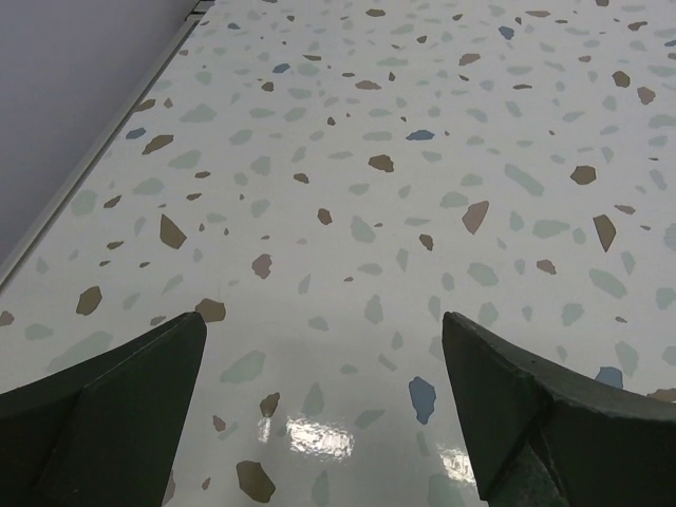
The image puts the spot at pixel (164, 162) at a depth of 0.301 m.
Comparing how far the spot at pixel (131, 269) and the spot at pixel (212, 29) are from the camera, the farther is the spot at pixel (212, 29).
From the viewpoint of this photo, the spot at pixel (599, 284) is 0.221 m away.
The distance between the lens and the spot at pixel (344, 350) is 0.212 m.
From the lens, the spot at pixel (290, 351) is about 0.214 m away.
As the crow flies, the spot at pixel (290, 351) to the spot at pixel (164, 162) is 0.181 m.
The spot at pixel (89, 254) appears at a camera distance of 0.260 m.
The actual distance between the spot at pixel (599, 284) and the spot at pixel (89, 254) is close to 0.303 m.
